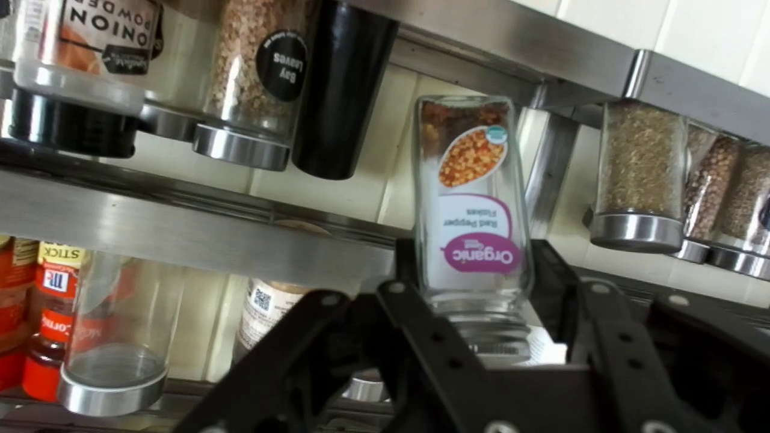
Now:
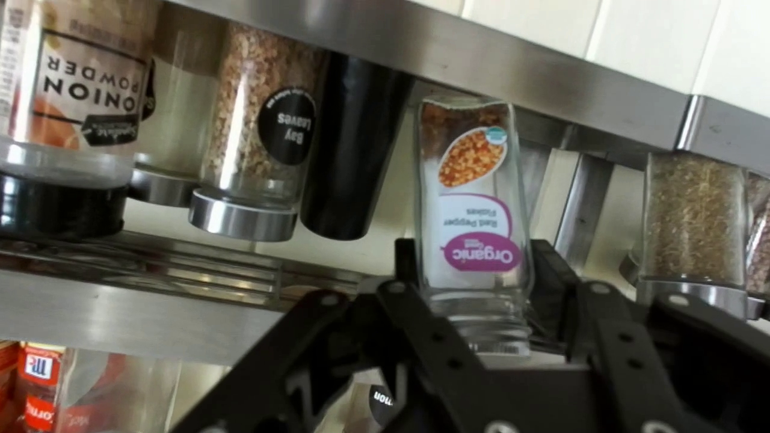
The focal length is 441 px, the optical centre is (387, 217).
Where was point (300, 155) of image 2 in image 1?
[293, 93]
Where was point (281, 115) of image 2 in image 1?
[277, 55]
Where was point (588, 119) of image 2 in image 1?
[547, 66]
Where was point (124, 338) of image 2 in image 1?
[137, 243]
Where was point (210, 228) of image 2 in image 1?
[213, 154]
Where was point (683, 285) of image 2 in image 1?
[630, 217]
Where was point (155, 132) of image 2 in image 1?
[162, 70]
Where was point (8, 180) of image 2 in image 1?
[37, 99]
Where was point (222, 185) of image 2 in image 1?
[224, 116]
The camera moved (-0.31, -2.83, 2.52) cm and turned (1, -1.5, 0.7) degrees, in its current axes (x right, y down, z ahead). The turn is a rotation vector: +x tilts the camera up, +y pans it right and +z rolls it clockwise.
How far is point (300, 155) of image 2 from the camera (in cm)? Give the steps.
In image 1: (293, 93)
Lens distortion: small
Without the rotation = (293, 93) rotated by (-1, 1.5, -0.7) degrees = (304, 103)
Disparity in y = 103 - 155 = -52 px
Pixels from centre = 103 - 217 = -114 px
Depth = (focal length × move down - pixels from centre × move ahead) / disparity = (441 × (-2.83) - (-114) × 2.52) / (-52) = (-1248.03 - (-287.28)) / (-52) = -960.75 / (-52) = 18.5 cm
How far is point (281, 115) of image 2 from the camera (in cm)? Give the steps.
In image 1: (277, 55)
Lens distortion: small
Without the rotation = (277, 55) rotated by (-1, 1.5, -0.7) degrees = (288, 66)
Disparity in y = 66 - 115 = -49 px
Pixels from centre = 66 - 217 = -151 px
Depth = (focal length × move down - pixels from centre × move ahead) / disparity = (441 × (-2.83) - (-151) × 2.52) / (-49) = (-1248.03 - (-380.52)) / (-49) = -867.51 / (-49) = 17.7 cm
